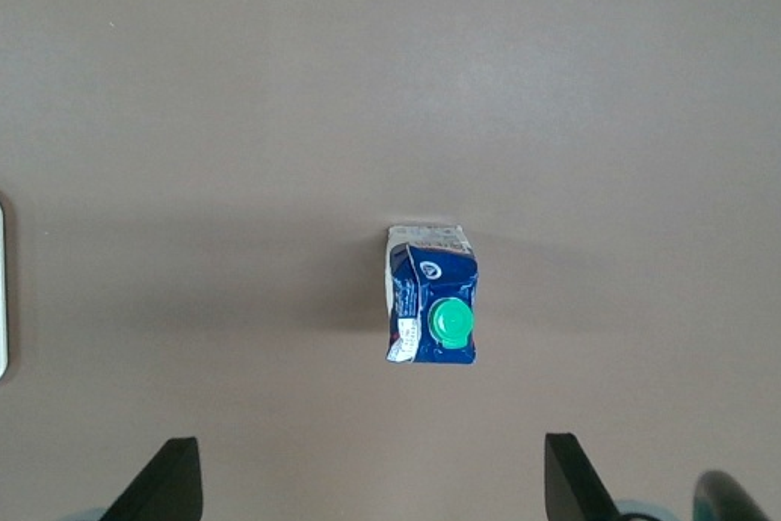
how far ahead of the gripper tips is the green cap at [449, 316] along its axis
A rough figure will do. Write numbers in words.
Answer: Twenty-five centimetres.
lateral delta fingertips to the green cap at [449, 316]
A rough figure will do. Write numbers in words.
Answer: Right: four centimetres.
